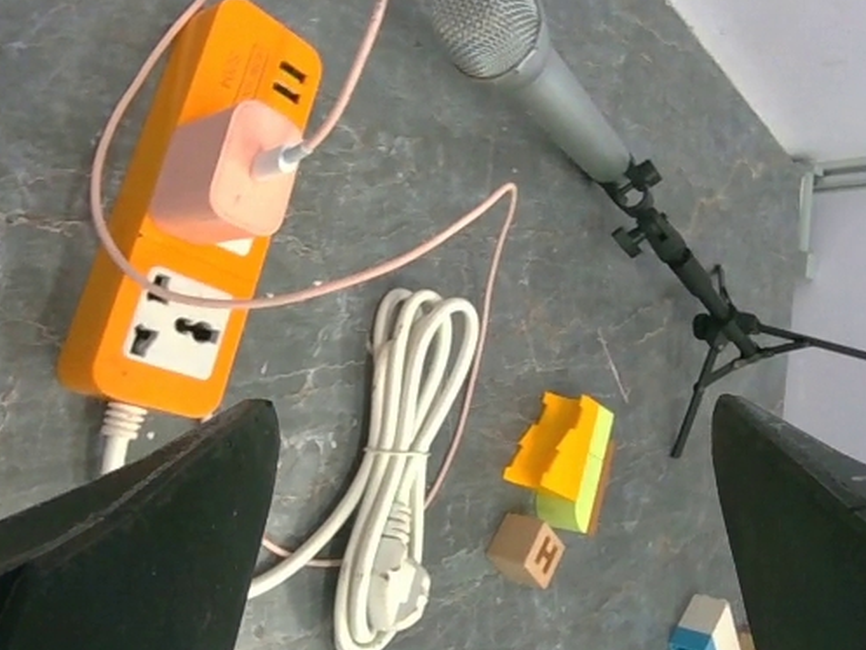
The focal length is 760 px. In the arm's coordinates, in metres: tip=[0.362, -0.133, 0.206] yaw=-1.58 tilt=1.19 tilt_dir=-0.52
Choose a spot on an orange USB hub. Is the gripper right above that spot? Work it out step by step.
Orange USB hub: at (148, 354)
Where the gripper would land: (121, 399)
Gap right in the picture ≈ 0.009 m
Gap up in the picture ≈ 0.015 m
Picture right, in the arm's axes = (cos(yaw), sin(yaw)) = (cos(-1.58), sin(-1.58)) = (-0.009, -1.000)
Picture up, in the arm's axes = (-sin(yaw), cos(yaw)) = (1.000, -0.009)
Move = gap right × picture right + gap up × picture up = 0.009 × (-0.009, -1.000) + 0.015 × (1.000, -0.009) = (0.015, -0.009) m
Goal = tip + move = (0.362, -0.133) + (0.015, -0.009) = (0.377, -0.142) m
Length of the move = √(0.015² + (-0.009)²) = 0.017 m
Lined up (within 0.02 m)? 0.017 < 0.02, so yes
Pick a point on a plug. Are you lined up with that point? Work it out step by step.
Plug: at (225, 180)
Where the gripper would land: (121, 399)
Gap right in the picture ≈ 0.011 m
Gap up in the picture ≈ 0.070 m
Picture right, in the arm's axes = (cos(yaw), sin(yaw)) = (cos(-1.58), sin(-1.58)) = (-0.009, -1.000)
Picture up, in the arm's axes = (-sin(yaw), cos(yaw)) = (1.000, -0.009)
Move = gap right × picture right + gap up × picture up = 0.011 × (-0.009, -1.000) + 0.070 × (1.000, -0.009) = (0.070, -0.012) m
Goal = tip + move = (0.362, -0.133) + (0.070, -0.012) = (0.432, -0.145) m
Length of the move = √(0.070² + (-0.012)²) = 0.071 m
Lined up (within 0.02 m)? 0.071 ≥ 0.02, so no
